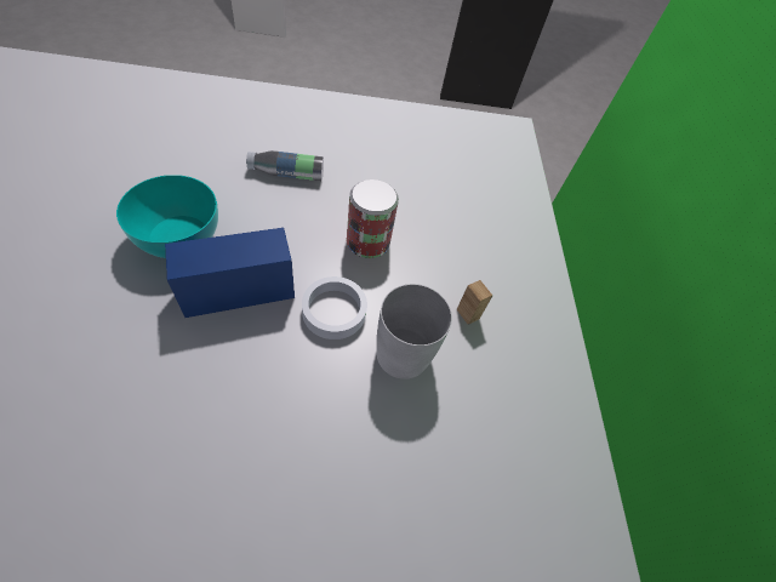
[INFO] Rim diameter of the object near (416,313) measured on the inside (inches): 3.4 inches
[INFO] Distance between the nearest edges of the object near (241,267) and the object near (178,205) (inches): 0.8 inches
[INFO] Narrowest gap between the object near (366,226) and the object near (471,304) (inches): 5.9 inches
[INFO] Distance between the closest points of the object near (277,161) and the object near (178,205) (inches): 4.5 inches
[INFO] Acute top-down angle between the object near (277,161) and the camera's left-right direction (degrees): 2°
